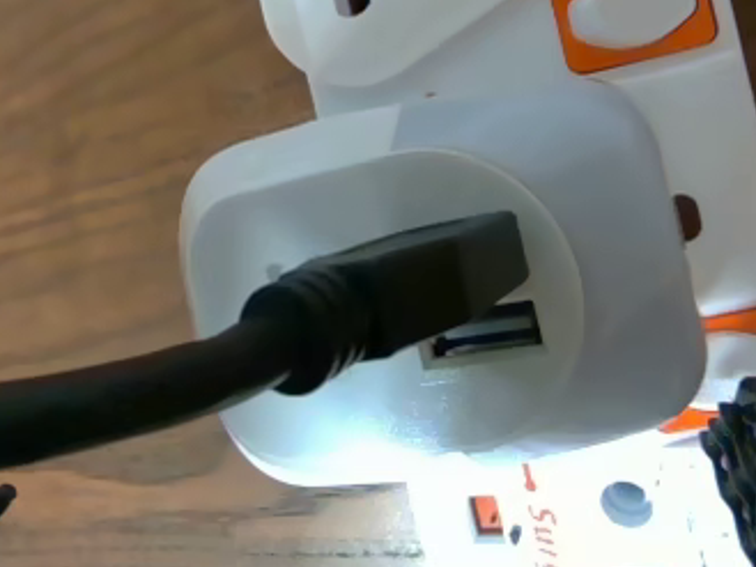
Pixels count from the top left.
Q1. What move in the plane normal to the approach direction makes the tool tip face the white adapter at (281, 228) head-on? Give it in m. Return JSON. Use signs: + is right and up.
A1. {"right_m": -0.005, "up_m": 0.029}

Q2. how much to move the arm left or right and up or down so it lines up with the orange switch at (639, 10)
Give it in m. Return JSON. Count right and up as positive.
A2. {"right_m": 0.045, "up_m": 0.052}

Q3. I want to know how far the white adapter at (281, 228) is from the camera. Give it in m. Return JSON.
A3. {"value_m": 0.094}

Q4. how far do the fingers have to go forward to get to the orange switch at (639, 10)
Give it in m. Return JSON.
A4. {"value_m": 0.036}

